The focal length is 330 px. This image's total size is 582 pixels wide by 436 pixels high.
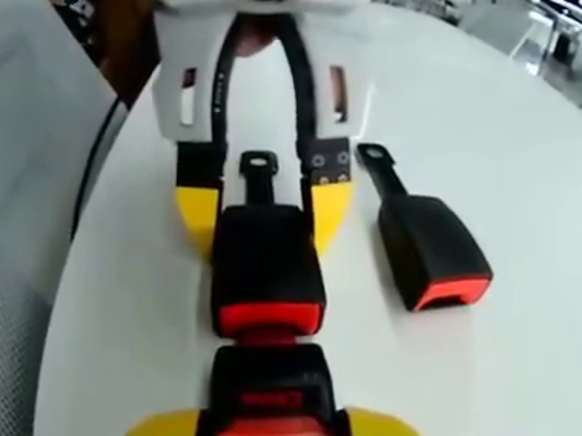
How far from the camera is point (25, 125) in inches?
6.94

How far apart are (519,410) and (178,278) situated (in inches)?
8.14

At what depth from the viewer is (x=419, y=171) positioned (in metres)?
0.256

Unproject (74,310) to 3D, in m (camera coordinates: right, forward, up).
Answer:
(-0.119, 0.145, -0.048)

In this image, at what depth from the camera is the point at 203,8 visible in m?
0.102

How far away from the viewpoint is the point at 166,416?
0.277ft

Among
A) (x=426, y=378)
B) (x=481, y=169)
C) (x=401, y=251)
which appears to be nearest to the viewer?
(x=426, y=378)

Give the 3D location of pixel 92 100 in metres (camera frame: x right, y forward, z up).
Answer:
(-0.188, 0.262, 0.124)

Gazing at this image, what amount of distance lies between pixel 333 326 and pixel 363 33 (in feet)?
0.454

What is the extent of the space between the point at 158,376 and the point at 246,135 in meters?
0.203

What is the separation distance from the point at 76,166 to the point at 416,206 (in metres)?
0.263

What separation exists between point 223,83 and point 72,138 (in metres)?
0.182

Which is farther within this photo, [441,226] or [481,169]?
[481,169]

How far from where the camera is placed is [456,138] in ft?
1.022

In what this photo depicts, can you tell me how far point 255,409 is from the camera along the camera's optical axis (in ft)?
0.332

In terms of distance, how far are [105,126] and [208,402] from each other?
27.7cm

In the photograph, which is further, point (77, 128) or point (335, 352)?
point (77, 128)

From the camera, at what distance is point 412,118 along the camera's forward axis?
0.327m

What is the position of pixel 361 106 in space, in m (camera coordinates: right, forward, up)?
(0.033, 0.142, 0.052)

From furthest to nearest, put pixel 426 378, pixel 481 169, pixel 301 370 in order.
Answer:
pixel 481 169 > pixel 426 378 > pixel 301 370

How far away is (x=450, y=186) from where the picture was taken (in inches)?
9.71

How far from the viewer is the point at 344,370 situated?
13.8cm
